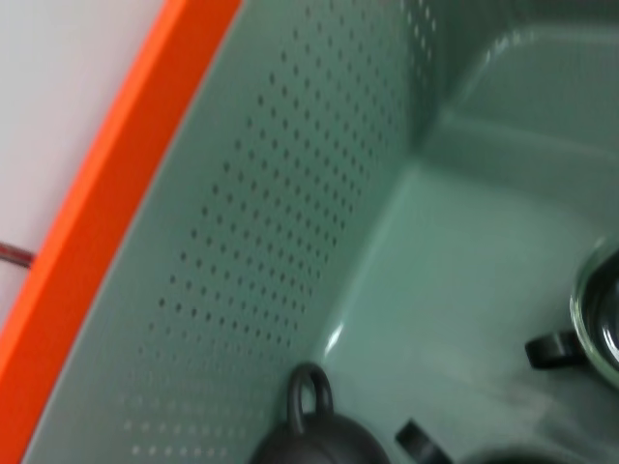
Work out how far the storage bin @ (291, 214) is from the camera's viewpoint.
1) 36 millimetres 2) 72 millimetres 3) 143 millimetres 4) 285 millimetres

4

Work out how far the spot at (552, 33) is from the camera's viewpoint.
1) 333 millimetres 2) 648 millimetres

1

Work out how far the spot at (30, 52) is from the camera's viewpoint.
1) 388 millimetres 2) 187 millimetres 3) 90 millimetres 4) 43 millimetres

2

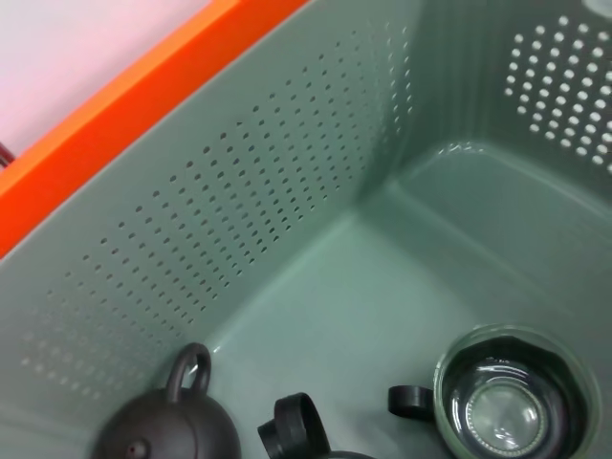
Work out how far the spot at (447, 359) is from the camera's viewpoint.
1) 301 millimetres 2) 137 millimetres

1

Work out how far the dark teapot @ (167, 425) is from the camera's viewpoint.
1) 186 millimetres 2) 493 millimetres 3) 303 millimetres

3

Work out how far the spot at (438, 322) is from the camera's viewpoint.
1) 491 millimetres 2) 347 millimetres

2

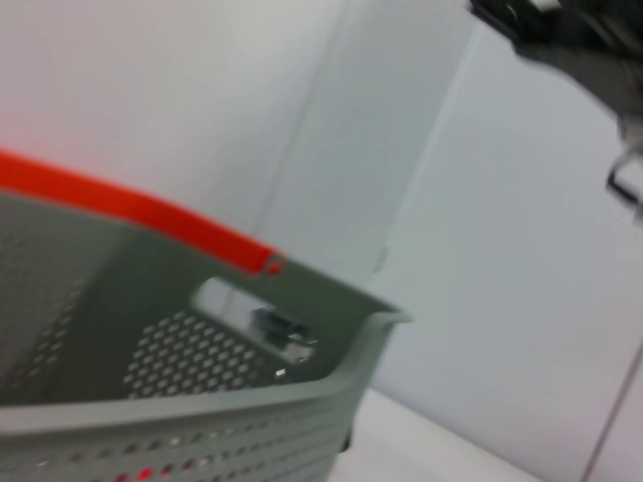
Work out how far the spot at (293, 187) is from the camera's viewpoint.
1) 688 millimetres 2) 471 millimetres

1

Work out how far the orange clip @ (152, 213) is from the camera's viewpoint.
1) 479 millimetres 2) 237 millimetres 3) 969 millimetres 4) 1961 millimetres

1

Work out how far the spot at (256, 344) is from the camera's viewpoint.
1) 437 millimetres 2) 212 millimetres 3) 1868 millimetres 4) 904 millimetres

1

